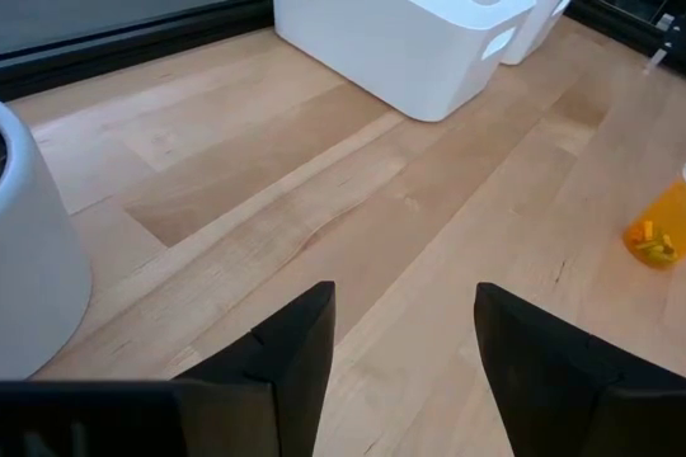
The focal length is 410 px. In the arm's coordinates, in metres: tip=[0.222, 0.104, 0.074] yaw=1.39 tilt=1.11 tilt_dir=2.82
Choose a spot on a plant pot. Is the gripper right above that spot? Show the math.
Plant pot: pixel (24, 268)
Where the gripper would land: (340, 412)
Offset right in the image ~ -0.112 m
Offset up in the image ~ 0.017 m
Image right, in the arm's axes = (cos(yaw), sin(yaw)) = (cos(1.39), sin(1.39)) = (0.180, 0.984)
Image up, in the arm's axes = (-sin(yaw), cos(yaw)) = (-0.984, 0.180)
Move = offset right * image right + offset up * image up = -0.112 * (0.180, 0.984) + 0.017 * (-0.984, 0.180) = (-0.037, -0.107) m
Goal = tip + move = (0.222, 0.104) + (-0.037, -0.107) = (0.185, -0.003) m
Length of the move = sqrt((-0.037)**2 + (-0.107)**2) = 0.113 m
Lined up (within 0.02 m)? 0.113 >= 0.02, so no
